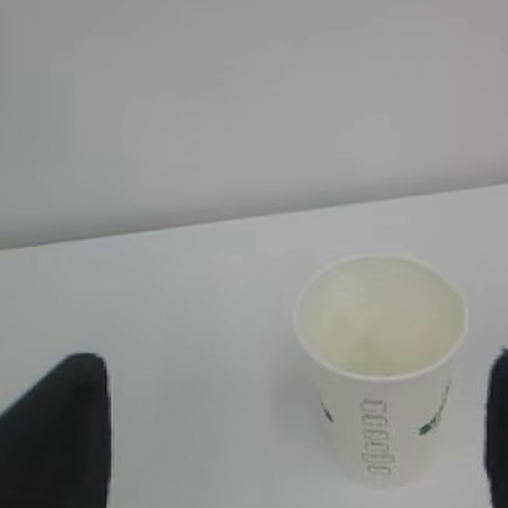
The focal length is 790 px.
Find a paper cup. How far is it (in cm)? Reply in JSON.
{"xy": [381, 324], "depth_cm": 45.3}
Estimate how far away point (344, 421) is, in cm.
40.8
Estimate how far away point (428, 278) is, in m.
0.420
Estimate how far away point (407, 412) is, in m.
0.392
